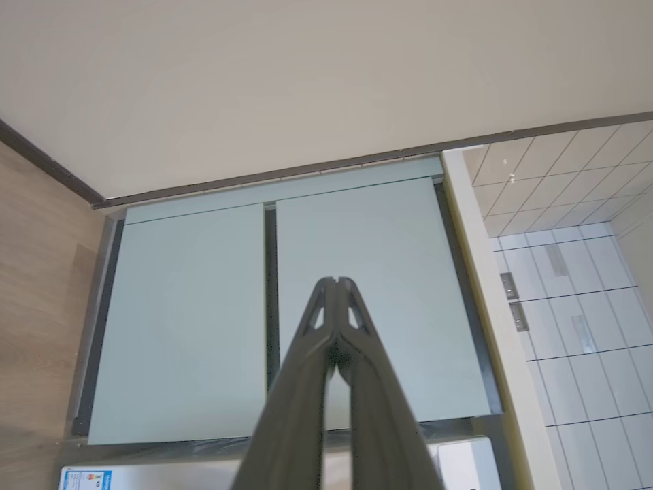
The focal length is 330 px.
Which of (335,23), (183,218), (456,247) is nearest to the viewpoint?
(335,23)

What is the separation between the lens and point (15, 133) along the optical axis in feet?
2.144

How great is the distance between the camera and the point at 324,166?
2.485ft

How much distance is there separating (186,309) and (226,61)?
0.494 metres

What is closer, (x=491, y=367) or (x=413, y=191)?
(x=491, y=367)

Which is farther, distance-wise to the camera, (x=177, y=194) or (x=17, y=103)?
(x=177, y=194)

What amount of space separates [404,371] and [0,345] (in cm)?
74.4

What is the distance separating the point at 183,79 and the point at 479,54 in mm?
486

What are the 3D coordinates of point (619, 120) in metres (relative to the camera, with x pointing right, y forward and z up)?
(0.595, 0.623, 0.254)

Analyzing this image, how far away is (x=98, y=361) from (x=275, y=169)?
1.867 feet

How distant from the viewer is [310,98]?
584mm

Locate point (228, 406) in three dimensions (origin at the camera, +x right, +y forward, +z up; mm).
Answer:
(-179, 617, -298)

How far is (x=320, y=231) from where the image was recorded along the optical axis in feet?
2.409

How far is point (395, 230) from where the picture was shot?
2.257ft

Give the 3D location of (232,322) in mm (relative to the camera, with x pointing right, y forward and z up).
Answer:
(-191, 684, -159)

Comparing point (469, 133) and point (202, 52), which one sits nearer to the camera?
point (202, 52)

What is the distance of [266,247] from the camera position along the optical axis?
74.6cm

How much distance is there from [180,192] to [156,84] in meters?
0.319

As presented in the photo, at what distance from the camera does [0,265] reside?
63.2cm

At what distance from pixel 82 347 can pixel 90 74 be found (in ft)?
1.968

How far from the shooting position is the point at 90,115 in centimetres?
62.1

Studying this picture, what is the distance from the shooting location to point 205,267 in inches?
29.61

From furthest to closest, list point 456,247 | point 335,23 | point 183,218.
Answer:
point 183,218
point 456,247
point 335,23
